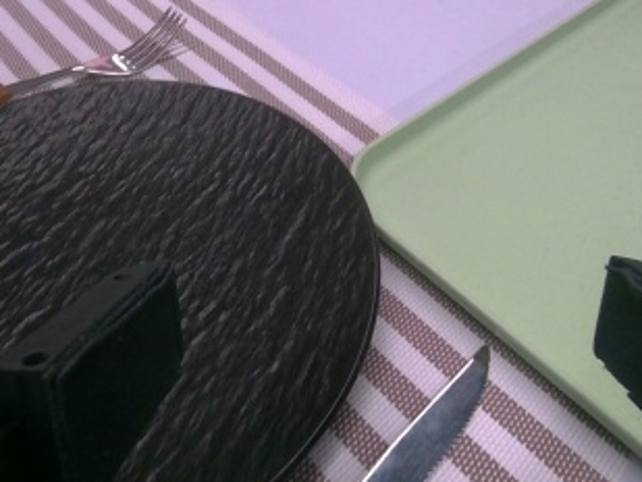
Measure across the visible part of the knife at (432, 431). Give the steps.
Real span: about 1.4 cm
Edges: (416, 418), (449, 446)
Apparent span = sqrt((449 - 416)^2 + (446 - 418)^2) = 43 px
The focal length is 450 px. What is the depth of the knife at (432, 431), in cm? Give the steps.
Distance = focal length * real span / apparent span = 450 * 1.4 / 43 = 14.7 cm
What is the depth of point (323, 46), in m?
0.291
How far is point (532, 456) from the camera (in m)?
0.155
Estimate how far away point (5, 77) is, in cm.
25.4
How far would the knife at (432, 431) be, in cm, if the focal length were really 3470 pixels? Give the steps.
Distance = focal length * real span / apparent span = 3470 * 1.4 / 43 = 113.0 cm
